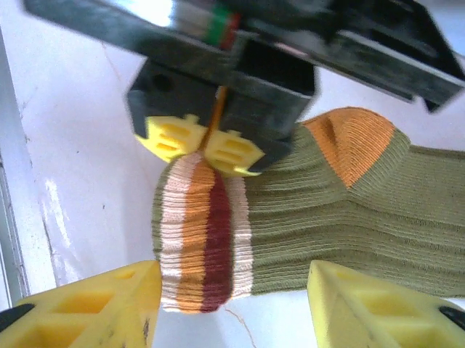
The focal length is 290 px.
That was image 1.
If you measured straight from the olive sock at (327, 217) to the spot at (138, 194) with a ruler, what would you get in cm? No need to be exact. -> 10 centimeters.
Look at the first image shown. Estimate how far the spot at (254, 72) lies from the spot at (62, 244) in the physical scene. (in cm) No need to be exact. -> 13 centimeters.
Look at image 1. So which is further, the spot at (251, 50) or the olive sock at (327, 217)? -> The olive sock at (327, 217).
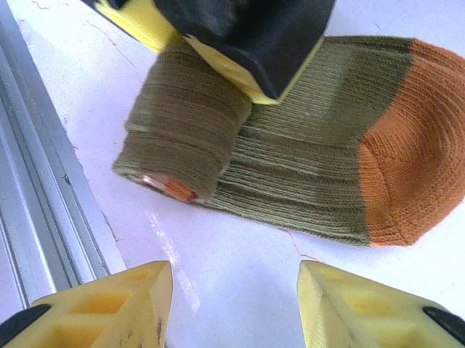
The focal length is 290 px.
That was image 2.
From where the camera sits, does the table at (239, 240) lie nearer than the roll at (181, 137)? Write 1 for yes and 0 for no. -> 0
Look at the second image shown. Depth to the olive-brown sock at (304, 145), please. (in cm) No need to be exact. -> 12 centimeters.
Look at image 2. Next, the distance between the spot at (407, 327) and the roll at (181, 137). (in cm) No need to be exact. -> 8 centimeters.
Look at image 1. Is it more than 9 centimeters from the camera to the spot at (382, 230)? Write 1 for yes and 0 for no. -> 1
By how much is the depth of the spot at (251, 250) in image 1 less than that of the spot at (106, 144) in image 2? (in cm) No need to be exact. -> 3 centimeters.
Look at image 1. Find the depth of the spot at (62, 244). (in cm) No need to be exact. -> 14 centimeters.
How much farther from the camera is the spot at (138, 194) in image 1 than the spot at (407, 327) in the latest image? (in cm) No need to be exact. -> 9 centimeters.
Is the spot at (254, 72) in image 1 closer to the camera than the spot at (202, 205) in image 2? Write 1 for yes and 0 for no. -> 1
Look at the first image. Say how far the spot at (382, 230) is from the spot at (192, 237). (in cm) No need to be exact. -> 10 centimeters.
